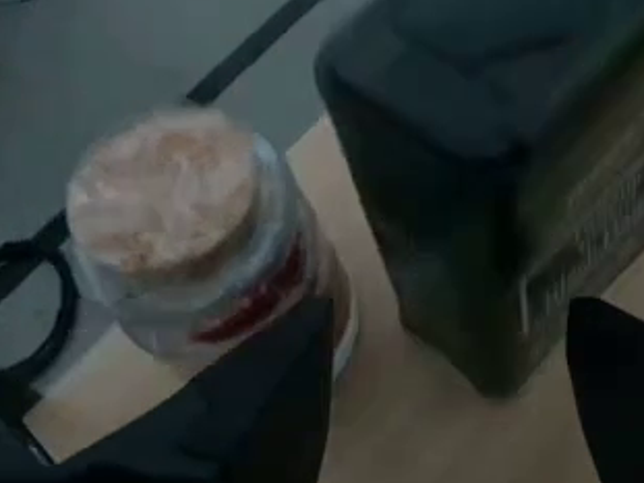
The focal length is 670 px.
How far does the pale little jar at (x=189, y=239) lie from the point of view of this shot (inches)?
3.7 in, roughly.
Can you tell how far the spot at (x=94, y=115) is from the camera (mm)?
The depth is 1566 mm.
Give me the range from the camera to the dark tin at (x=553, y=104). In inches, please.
The camera is 2.4 in from the dark tin at (x=553, y=104).
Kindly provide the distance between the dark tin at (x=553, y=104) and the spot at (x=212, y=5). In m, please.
They're about 1.720 m apart.
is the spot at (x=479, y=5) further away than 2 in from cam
Yes.
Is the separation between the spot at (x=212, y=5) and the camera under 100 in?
Yes.
